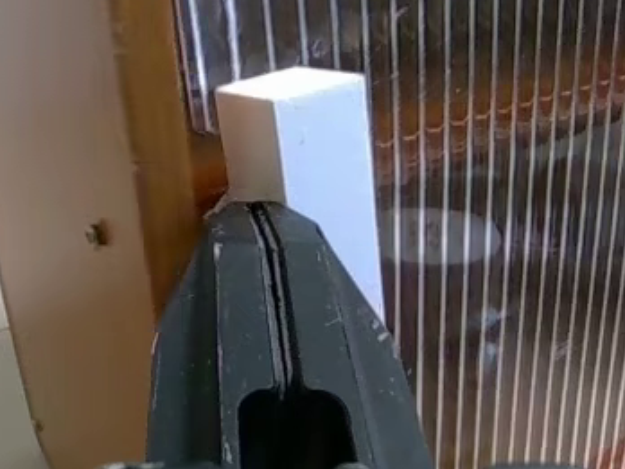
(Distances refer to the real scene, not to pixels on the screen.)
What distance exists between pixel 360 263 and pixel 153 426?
0.180 ft

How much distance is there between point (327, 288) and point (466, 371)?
9.8 cm

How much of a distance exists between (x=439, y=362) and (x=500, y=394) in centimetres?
2.6

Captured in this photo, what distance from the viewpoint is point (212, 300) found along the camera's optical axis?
0.260 feet

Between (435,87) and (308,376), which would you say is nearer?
(308,376)

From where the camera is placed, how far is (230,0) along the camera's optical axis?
107 mm

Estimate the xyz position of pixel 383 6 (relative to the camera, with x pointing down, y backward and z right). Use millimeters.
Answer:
(-41, -127, 12)

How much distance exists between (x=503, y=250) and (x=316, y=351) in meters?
0.101

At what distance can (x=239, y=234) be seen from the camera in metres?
0.094

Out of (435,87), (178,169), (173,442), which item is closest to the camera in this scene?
(173,442)

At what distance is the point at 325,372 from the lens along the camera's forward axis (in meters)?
0.071

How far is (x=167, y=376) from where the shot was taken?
0.233 ft

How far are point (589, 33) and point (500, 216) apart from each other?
1.81 inches

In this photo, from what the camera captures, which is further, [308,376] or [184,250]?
[184,250]

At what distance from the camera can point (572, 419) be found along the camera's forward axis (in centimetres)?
21.3

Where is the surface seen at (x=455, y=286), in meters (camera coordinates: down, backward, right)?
(0.011, -0.159, 0.030)

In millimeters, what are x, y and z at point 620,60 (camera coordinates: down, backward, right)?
(-42, -177, 72)

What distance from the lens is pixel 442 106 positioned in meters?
0.144

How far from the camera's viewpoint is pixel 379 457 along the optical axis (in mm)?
67

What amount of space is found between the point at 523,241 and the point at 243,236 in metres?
0.095

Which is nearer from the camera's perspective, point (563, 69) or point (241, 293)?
point (241, 293)

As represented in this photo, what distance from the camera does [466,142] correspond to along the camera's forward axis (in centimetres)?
15.0

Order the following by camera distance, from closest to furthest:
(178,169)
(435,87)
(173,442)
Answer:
(173,442), (178,169), (435,87)
